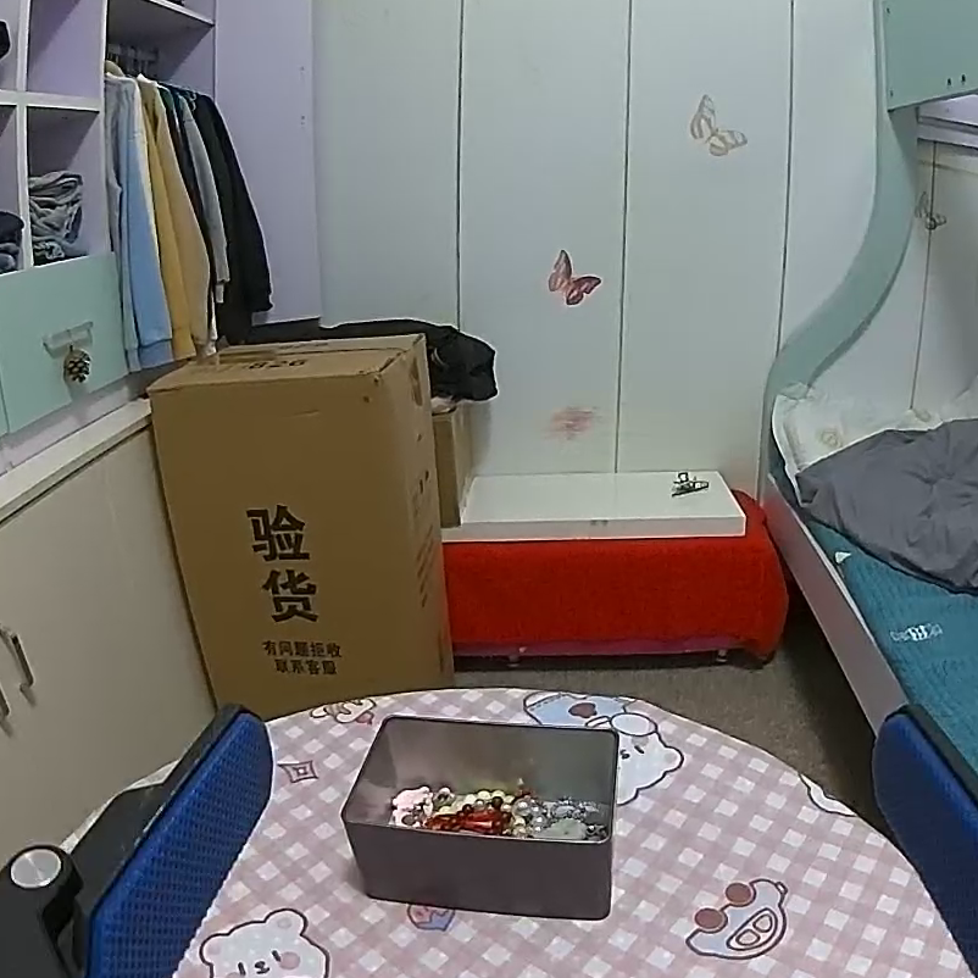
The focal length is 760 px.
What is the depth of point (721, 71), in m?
1.542
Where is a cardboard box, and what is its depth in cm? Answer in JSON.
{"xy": [453, 415], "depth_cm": 157.9}
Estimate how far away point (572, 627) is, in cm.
167.8
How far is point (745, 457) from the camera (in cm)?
190.8
